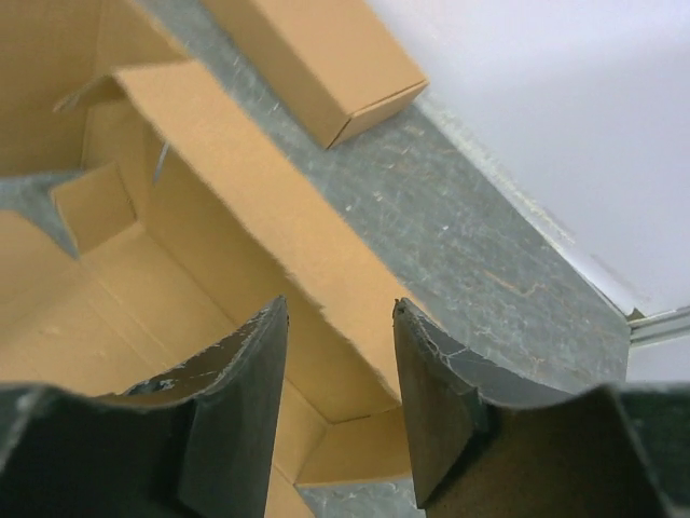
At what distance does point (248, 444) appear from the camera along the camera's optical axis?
3.39 inches

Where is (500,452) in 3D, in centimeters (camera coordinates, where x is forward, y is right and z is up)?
(5.5, 2.1, -2.5)

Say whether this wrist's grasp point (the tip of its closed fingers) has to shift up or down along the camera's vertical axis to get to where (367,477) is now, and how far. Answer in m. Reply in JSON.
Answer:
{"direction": "down", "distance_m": 0.122}

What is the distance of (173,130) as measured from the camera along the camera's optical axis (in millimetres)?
204

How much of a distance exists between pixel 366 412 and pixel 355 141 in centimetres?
35.0

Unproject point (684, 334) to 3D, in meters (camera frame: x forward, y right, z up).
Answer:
(0.666, 0.542, -0.117)

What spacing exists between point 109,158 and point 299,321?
7.90 inches

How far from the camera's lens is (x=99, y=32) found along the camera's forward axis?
0.26 metres

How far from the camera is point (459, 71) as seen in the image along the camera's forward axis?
600 millimetres

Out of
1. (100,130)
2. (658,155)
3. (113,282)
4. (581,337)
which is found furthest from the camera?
(581,337)

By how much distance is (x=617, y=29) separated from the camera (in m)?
0.49

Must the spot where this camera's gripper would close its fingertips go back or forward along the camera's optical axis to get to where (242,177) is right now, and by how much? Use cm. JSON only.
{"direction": "forward", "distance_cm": 6.7}

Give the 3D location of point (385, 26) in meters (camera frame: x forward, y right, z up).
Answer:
(0.581, 0.056, 0.325)

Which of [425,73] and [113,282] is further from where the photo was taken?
[425,73]

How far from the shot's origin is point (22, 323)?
29.8cm

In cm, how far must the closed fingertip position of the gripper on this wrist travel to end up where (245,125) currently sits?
13.8

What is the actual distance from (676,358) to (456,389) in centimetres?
76.9

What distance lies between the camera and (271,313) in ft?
0.41

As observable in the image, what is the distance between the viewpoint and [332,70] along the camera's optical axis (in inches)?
19.21

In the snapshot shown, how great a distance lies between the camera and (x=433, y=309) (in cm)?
49.8

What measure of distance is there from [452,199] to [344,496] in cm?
40.9

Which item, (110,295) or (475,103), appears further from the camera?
(475,103)

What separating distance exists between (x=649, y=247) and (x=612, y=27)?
0.33 metres

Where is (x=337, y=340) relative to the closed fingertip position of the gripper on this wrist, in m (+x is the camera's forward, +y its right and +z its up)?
(0.156, -0.003, -0.041)

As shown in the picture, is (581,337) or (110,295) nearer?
(110,295)

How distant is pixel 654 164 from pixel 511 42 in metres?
0.25

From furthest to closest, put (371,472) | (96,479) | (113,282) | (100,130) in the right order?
1. (113,282)
2. (100,130)
3. (371,472)
4. (96,479)
